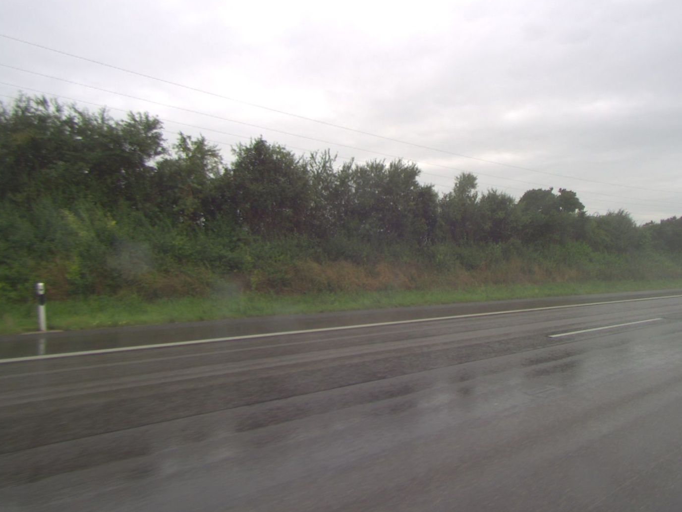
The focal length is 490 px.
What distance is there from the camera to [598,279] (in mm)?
32208

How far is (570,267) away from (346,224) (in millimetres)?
16542

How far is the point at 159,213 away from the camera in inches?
817

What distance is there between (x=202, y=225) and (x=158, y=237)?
60.3 inches

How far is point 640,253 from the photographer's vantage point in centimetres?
4094

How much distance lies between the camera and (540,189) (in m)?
34.4

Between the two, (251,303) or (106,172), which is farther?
(106,172)

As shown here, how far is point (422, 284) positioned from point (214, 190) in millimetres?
10106

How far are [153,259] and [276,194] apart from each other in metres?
6.41

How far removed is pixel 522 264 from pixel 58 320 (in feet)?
80.5

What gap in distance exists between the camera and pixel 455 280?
2462 centimetres

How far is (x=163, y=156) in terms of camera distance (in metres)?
21.0

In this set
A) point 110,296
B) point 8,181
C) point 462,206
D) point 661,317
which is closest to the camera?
point 661,317

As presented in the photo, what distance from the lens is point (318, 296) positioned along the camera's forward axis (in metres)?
19.2

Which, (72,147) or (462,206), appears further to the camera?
(462,206)

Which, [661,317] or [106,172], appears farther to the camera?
[106,172]

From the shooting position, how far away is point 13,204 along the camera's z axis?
1829 centimetres

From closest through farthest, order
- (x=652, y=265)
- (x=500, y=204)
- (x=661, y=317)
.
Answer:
(x=661, y=317) < (x=500, y=204) < (x=652, y=265)

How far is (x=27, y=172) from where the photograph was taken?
60.3ft

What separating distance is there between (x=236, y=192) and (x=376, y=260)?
6991mm

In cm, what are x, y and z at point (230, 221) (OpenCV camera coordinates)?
(-456, -139, 2093)

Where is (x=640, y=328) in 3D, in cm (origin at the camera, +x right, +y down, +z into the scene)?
(686, 160, 1077)

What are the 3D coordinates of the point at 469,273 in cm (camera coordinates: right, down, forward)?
(705, 92, 2650)
